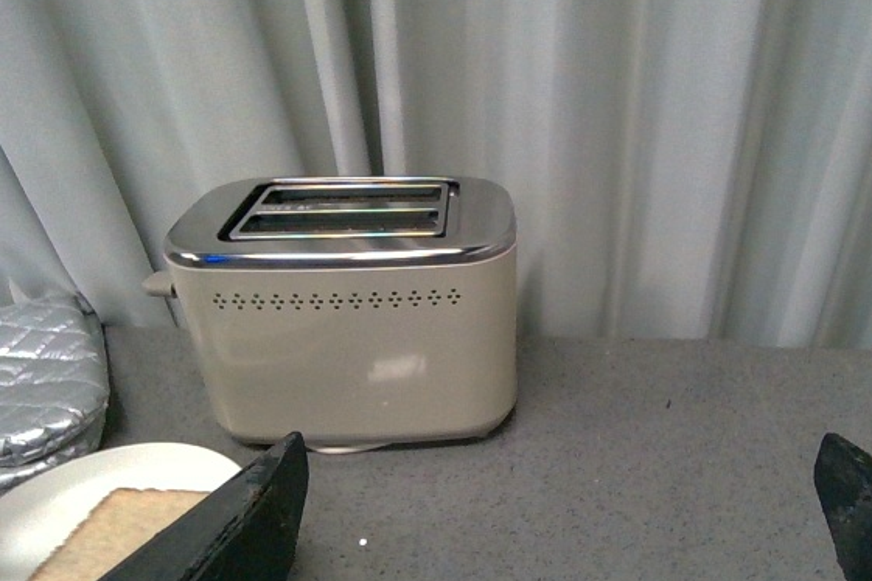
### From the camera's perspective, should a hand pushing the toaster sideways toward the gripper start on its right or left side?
Left.

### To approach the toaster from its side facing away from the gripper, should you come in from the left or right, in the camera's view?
Left.

